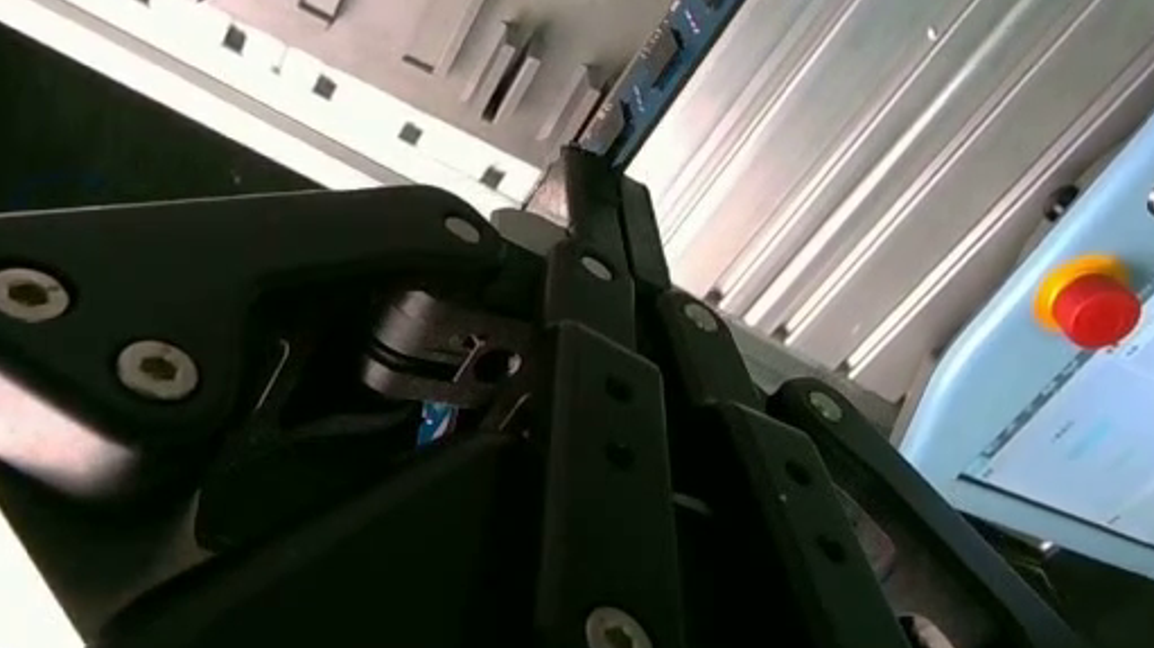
the red button @ (1098, 310) est. width ... 3.0 centimetres.
distance from camera to the red button @ (1098, 310) ... 34.4 centimetres.
